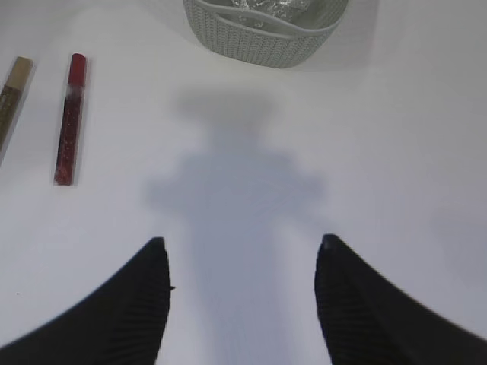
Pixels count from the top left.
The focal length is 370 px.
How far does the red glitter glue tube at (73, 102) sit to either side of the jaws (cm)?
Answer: left by 15.6
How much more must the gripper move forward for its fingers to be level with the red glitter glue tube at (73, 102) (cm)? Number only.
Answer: 25.7
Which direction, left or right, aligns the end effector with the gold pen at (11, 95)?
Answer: left
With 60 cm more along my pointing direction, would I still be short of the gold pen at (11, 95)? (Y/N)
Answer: N
